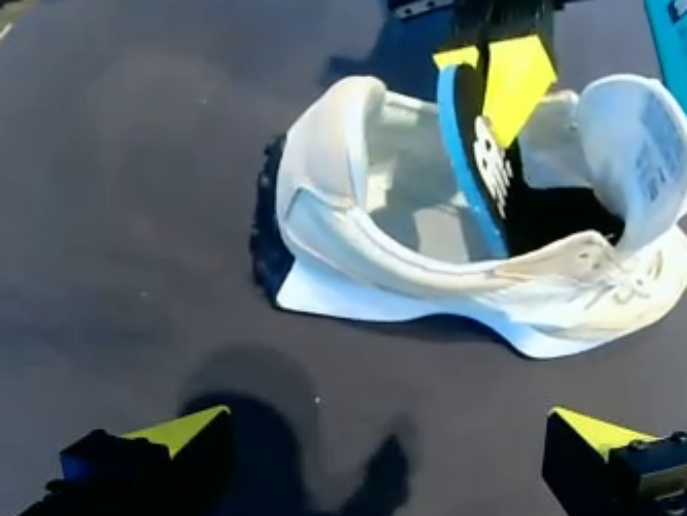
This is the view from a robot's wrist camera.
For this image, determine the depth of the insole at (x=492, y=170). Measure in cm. About 14.4 cm.
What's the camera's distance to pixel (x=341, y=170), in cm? About 14.6 cm.
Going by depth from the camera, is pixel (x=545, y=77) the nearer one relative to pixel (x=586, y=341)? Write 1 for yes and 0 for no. 1
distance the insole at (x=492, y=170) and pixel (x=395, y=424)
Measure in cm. About 14.7 cm.
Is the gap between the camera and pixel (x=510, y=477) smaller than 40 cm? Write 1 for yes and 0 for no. 1
